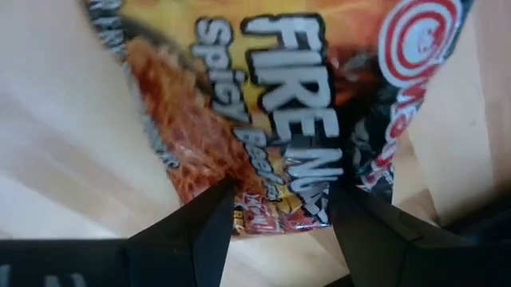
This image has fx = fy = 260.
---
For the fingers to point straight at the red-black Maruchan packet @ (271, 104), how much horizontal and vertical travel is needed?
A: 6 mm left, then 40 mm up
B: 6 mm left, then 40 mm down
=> A
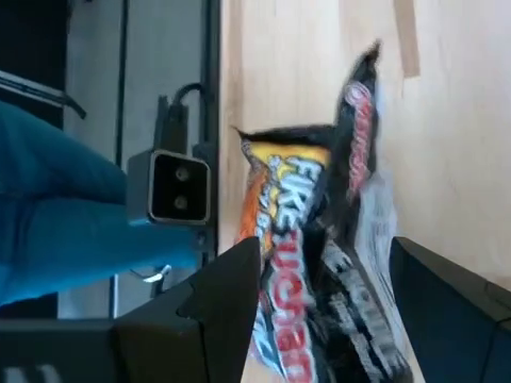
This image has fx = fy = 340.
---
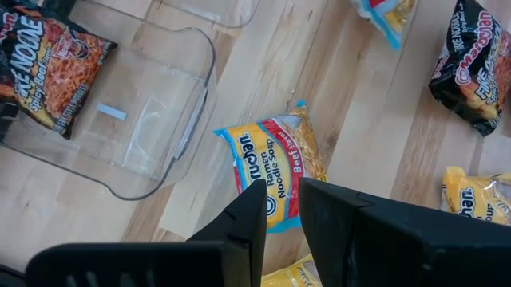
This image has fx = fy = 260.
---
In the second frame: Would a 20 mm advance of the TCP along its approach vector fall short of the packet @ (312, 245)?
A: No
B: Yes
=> A
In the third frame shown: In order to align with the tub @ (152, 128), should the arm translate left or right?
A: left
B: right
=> A
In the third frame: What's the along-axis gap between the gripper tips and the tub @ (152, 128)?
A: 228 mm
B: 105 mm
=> A
